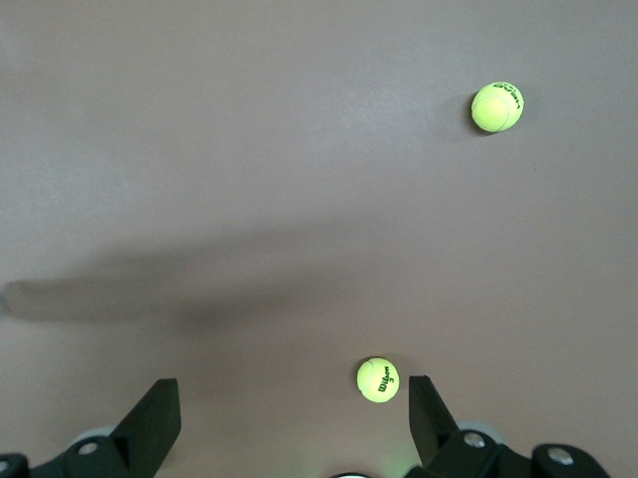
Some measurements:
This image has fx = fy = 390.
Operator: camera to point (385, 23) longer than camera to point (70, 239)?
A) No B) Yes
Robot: A
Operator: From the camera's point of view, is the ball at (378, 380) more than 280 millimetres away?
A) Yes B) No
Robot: A
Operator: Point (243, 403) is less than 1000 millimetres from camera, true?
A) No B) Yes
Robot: B
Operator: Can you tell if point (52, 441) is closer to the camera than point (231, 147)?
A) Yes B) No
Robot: B
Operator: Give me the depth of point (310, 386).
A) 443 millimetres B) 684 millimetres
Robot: B
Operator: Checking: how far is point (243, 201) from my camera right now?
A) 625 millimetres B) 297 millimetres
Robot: A
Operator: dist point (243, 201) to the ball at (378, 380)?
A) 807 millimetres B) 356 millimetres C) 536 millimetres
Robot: B
